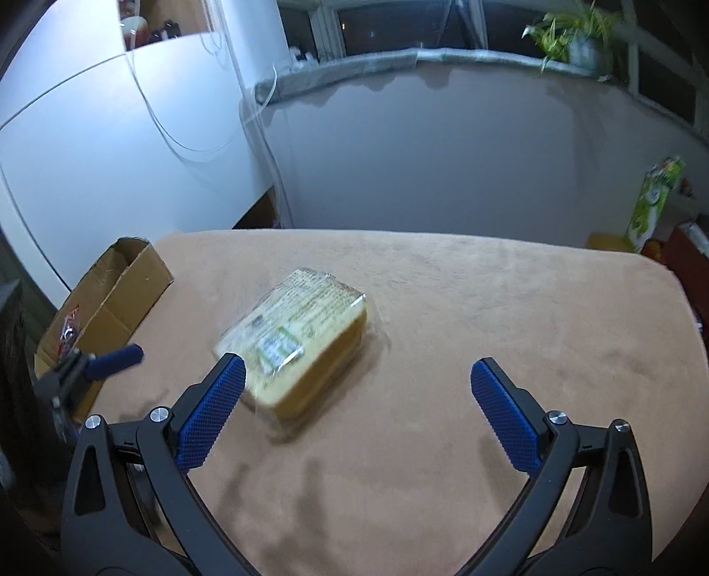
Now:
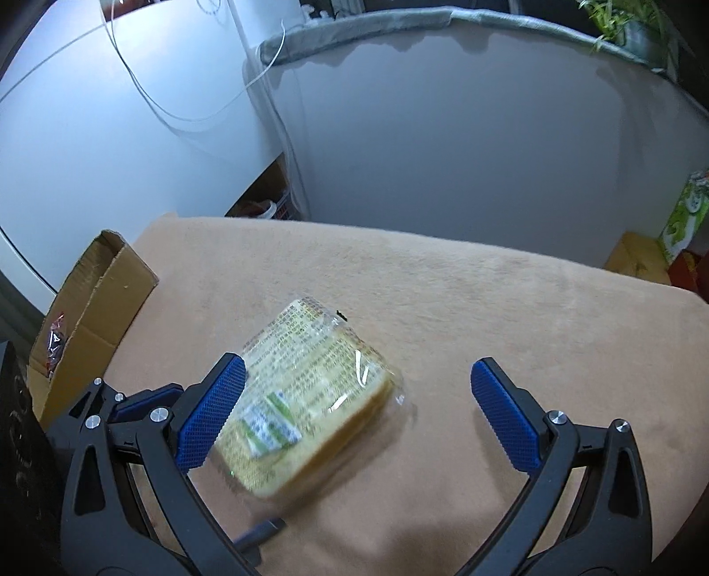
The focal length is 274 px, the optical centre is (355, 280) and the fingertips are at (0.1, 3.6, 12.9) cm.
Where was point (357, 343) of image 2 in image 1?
[342, 285]
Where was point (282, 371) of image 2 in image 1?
[289, 309]
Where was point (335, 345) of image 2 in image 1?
[327, 287]
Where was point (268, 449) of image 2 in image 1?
[277, 365]
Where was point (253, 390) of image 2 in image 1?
[266, 326]
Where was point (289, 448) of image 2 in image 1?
[293, 361]
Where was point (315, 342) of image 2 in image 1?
[313, 289]
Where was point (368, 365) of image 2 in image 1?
[351, 296]
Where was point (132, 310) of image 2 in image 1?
[150, 301]
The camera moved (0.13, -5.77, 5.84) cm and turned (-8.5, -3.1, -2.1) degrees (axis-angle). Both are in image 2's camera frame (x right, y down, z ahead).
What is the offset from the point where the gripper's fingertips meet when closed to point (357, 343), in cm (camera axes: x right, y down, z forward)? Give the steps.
Same point in image 1: (342, 285)
Lens distortion: small
Corrected for the turn = (342, 285) rotated by (8.5, 3.1, 2.1) degrees = (357, 244)
Parallax in y = 244 − 343 = -99 px
Pixels from centre = 244 − 280 = -36 px
Depth = (focal length × move down − pixels from centre × move ahead) ÷ parallax = (274 × (-5.77) − (-36) × 5.84) ÷ (-99) = (-1580.98 − (-210.24)) ÷ (-99) = -1370.74 ÷ (-99) = 13.8 cm
Right of the camera = (x − centre x) × depth ÷ focal length = (357 − 355) × 13.8 ÷ 274 = 0.1 cm
Down from the camera = (y − centre y) × depth ÷ focal length = (343 − 280) × 13.8 ÷ 274 = 3.2 cm
Offset = (right, down, depth) − fingertips = (0.1, 3.2, 13.8) − (0.1, 3.6, 12.9) = (0.0, -0.4, 0.9) cm
If I closed now, would that point be between the fingertips? maybe
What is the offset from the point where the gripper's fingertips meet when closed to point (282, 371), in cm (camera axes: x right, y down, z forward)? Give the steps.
Same point in image 1: (289, 309)
Lens distortion: small
Corrected for the turn = (289, 309) rotated by (8.5, 3.1, 2.1) degrees = (304, 266)
Parallax in y = 266 − 371 = -105 px
Pixels from centre = 266 − 280 = -14 px
Depth = (focal length × move down − pixels from centre × move ahead) ÷ parallax = (274 × (-5.77) − (-14) × 5.84) ÷ (-105) = (-1580.98 − (-81.76)) ÷ (-105) = -1499.22 ÷ (-105) = 14.3 cm
Right of the camera ≈ -4.1 cm
Down from the camera ≈ 5.1 cm
Offset = (right, down, depth) − fingertips = (-4.1, 5.1, 14.3) − (0.1, 3.6, 12.9) = (-4.2, 1.5, 1.4) cm
If I closed now, would that point be between the fingertips? maybe
